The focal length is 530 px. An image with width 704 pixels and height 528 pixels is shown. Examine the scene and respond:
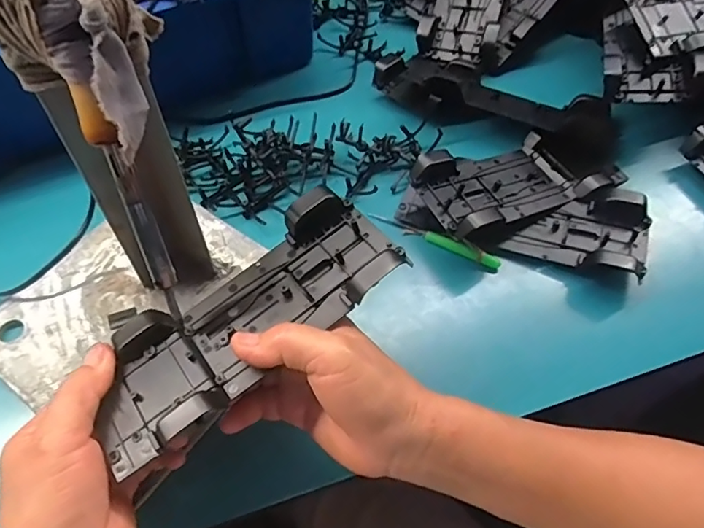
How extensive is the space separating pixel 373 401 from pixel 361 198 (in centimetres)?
22.7

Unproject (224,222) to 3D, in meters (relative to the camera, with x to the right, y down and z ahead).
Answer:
(-0.108, -0.035, 0.440)

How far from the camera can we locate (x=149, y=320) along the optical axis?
0.998 feet

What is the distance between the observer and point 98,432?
0.277 metres

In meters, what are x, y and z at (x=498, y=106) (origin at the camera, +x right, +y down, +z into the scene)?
(0.134, -0.144, 0.483)

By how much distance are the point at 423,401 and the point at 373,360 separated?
37 mm

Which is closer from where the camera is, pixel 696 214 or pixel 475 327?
pixel 475 327

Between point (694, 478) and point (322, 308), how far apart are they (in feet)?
0.729

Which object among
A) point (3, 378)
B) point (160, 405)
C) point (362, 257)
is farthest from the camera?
point (3, 378)

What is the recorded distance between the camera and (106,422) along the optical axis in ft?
0.919

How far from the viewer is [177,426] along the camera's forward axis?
26.3 cm

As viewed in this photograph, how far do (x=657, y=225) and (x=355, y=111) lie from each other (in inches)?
11.54

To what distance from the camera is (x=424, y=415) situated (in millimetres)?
282

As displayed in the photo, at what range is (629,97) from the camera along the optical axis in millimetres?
457

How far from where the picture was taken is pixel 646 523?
29.4 cm

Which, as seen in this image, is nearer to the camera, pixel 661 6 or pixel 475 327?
pixel 475 327

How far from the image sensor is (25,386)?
1.180ft

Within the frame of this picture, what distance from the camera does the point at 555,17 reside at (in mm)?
568

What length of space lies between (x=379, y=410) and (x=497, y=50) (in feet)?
1.406

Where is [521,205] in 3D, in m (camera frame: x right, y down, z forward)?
(0.139, -0.048, 0.434)

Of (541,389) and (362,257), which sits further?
(541,389)

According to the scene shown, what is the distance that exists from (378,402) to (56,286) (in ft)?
0.931

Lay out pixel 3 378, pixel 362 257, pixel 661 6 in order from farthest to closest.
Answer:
pixel 661 6
pixel 3 378
pixel 362 257
